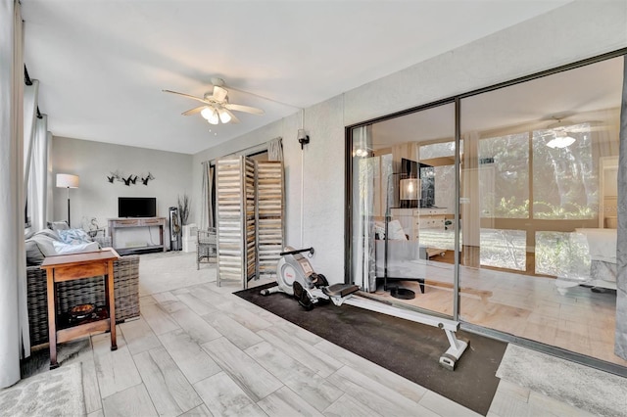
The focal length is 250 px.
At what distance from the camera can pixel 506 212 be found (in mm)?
4047

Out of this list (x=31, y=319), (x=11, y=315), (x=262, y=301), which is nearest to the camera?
(x=11, y=315)

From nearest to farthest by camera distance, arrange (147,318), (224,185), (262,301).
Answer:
(147,318) → (262,301) → (224,185)

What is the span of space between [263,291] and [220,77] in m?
2.80

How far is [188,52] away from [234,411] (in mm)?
3046

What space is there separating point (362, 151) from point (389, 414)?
2845 mm

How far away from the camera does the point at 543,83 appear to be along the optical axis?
2.43 metres

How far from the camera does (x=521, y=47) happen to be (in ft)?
6.91

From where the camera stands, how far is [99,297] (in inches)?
99.2

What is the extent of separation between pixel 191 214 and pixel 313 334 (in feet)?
20.9

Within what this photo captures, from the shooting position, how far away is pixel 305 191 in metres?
4.10

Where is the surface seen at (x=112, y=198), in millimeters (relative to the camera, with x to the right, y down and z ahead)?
(-5045, -258, 6293)

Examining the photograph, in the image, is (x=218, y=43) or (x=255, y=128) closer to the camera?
(x=218, y=43)

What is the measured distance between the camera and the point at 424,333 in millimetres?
2361

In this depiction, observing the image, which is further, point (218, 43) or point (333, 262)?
point (333, 262)

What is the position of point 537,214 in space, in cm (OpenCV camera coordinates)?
(329, 9, 369)

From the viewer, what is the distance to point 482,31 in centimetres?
222

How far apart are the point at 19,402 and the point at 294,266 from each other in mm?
2406

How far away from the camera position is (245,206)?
3.87m

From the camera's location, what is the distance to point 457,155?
2.60 metres

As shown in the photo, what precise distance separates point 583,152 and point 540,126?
2.27 feet

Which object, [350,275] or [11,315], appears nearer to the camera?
[11,315]

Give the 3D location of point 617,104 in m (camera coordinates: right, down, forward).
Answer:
(2.78, -0.95, 2.29)
